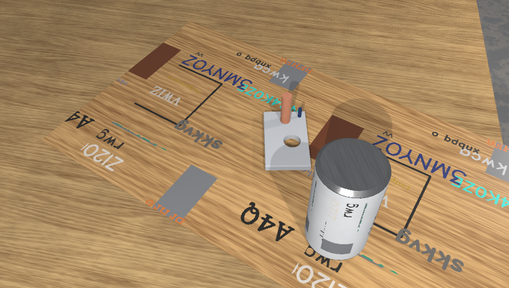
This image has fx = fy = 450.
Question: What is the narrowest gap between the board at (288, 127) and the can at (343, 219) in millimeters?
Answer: 55 mm

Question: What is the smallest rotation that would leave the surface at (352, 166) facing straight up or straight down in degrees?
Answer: 0 deg

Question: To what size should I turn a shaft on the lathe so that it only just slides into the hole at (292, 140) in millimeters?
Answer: 21 mm

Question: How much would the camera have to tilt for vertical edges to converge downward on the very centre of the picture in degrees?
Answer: 41 deg

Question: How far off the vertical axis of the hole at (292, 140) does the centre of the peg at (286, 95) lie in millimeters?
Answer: 35 mm

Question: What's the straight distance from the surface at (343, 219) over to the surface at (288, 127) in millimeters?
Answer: 197 mm

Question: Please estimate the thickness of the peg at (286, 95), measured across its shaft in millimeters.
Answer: 13 mm

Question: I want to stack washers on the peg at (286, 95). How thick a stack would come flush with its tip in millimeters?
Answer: 44 mm

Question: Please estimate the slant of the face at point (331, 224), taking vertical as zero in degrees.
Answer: 0 deg

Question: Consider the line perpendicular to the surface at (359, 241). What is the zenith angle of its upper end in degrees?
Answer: 90 deg

